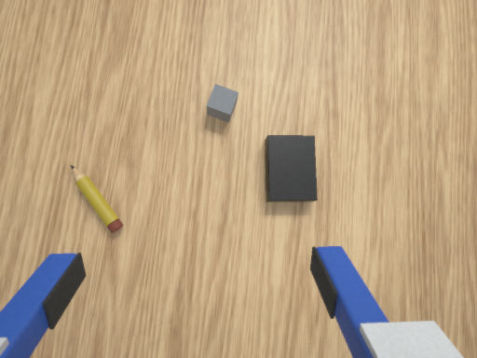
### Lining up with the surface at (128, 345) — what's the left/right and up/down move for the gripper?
Move 108 millimeters left and 247 millimeters down.

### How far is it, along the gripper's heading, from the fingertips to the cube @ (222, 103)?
295 millimeters forward.

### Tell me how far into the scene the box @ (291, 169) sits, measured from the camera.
The depth is 393 millimeters.

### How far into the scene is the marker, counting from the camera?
It's roughly 379 millimeters from the lens.

